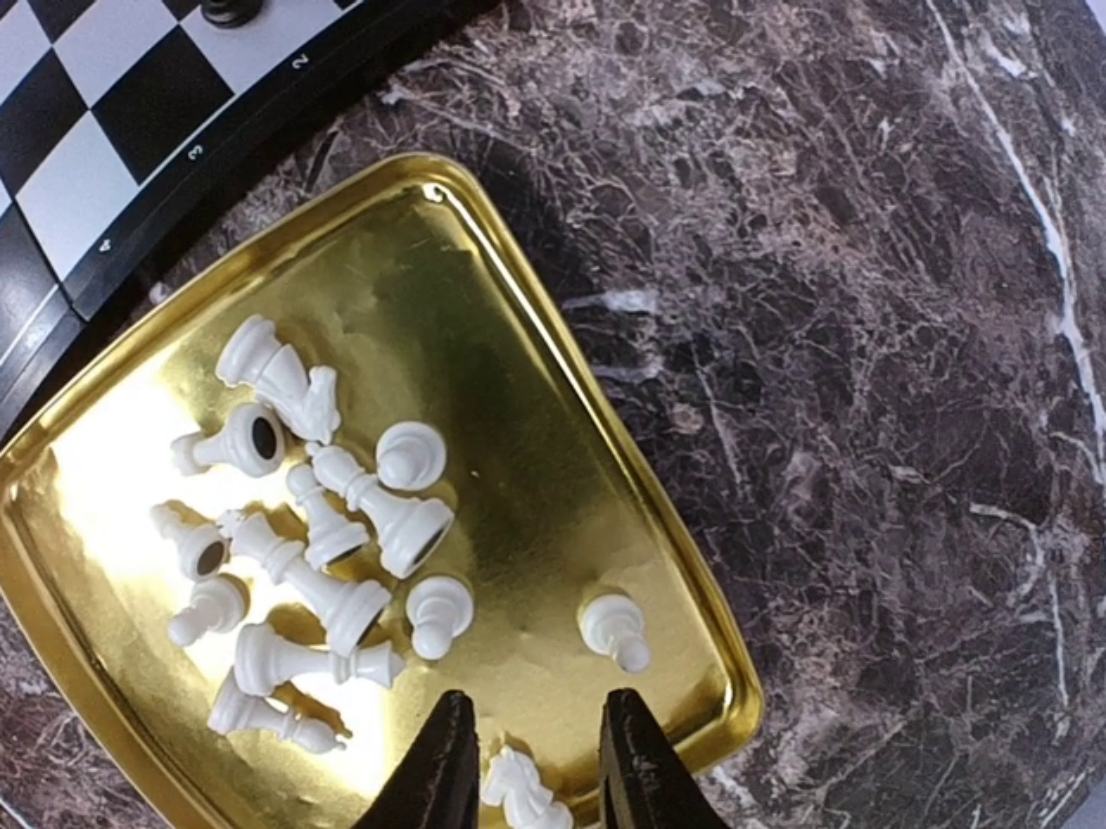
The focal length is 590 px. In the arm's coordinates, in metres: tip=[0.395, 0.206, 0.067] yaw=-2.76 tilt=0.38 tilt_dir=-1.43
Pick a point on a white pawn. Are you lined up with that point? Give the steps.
White pawn: pixel (439, 603)
Where the gripper would land: (520, 611)
Offset right in the picture ~ -0.019 m
Offset up in the picture ~ 0.006 m
Picture right, in the arm's axes = (cos(yaw), sin(yaw)) = (cos(-2.76), sin(-2.76)) = (-0.928, -0.372)
Picture up, in the arm's axes = (-sin(yaw), cos(yaw)) = (0.372, -0.928)
Move = offset right * picture right + offset up * picture up = -0.019 * (-0.928, -0.372) + 0.006 * (0.372, -0.928) = (0.020, 0.001) m
New position = tip + move = (0.395, 0.206) + (0.020, 0.001) = (0.415, 0.207) m
Length of the move = sqrt(0.020**2 + 0.001**2) = 0.02002 m
Lined up (within 0.02 m)? 0.02002 >= 0.02, so no
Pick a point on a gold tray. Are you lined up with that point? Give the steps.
Gold tray: pixel (398, 280)
Where the gripper would land: (520, 611)
Offset right in the picture ~ -0.028 m
Offset up in the picture ~ 0.080 m
Picture right, in the arm's axes = (cos(yaw), sin(yaw)) = (cos(-2.76), sin(-2.76)) = (-0.928, -0.372)
Picture up, in the arm's axes = (-sin(yaw), cos(yaw)) = (0.372, -0.928)
Move = offset right * picture right + offset up * picture up = -0.028 * (-0.928, -0.372) + 0.080 * (0.372, -0.928) = (0.056, -0.064) m
New position = tip + move = (0.395, 0.206) + (0.056, -0.064) = (0.451, 0.142) m
Length of the move = sqrt(0.056**2 + (-0.064)**2) = 0.085 m
Lined up (within 0.02 m)? 0.085 >= 0.02, so no
